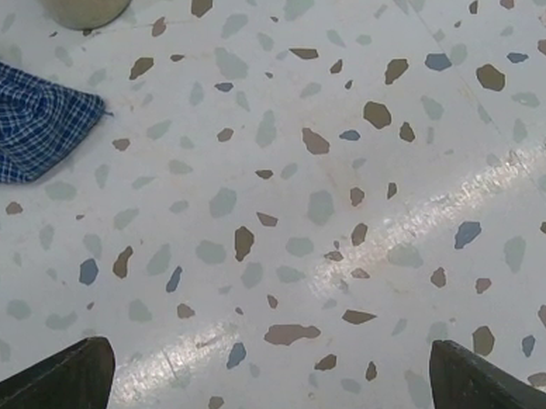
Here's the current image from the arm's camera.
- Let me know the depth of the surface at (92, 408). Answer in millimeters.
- The camera is 129 millimeters from the surface at (92, 408).
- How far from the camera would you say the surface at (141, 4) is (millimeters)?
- The surface at (141, 4) sits about 376 millimeters away.
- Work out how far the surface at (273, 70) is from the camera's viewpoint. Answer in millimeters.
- 350 millimeters, roughly.
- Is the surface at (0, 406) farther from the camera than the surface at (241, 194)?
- no
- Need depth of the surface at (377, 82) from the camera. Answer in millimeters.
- Somewhere near 339 millimeters.
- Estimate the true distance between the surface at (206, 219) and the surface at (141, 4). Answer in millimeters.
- Close to 153 millimeters.
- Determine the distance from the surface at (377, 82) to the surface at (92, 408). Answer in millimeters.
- 266 millimeters
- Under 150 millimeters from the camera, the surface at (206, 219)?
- no
